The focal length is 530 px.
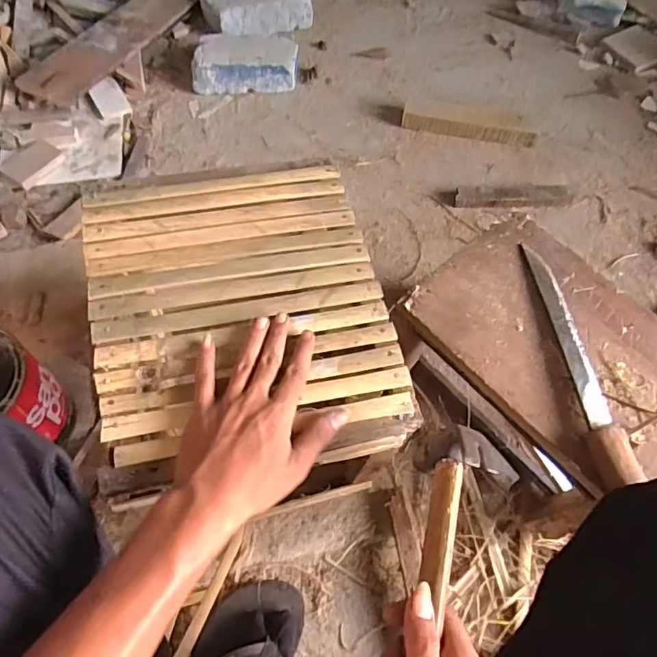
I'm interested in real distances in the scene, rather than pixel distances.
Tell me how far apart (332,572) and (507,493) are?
259 mm

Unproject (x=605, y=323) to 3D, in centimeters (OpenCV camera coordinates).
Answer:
(32.1, -0.6, 61.1)

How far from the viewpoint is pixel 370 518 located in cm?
70.7

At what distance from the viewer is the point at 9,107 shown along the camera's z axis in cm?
100.9

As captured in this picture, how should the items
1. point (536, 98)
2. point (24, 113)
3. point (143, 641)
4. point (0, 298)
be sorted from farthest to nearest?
point (536, 98) → point (24, 113) → point (0, 298) → point (143, 641)

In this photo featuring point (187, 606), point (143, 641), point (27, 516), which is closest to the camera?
point (143, 641)

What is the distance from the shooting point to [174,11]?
1.160 m

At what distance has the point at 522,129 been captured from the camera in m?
1.026

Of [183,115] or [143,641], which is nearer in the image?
[143,641]

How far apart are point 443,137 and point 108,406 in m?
0.866

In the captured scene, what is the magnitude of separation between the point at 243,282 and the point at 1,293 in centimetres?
55.1

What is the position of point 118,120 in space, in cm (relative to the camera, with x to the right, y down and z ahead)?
(-41.1, -40.7, 103.4)

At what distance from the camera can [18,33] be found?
1.110 m

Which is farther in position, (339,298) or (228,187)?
(228,187)

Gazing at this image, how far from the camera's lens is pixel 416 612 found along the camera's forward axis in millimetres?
337

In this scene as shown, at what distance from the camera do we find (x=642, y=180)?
1.005m

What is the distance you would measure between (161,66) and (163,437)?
38.90 inches

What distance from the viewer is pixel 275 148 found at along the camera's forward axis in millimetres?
1033

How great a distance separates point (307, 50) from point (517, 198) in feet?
1.889

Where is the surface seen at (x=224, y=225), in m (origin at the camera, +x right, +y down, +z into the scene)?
(-0.103, -0.102, 0.523)

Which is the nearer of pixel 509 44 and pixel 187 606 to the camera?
pixel 187 606

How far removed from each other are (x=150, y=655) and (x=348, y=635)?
42.6 centimetres

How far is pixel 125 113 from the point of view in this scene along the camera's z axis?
104.3 cm
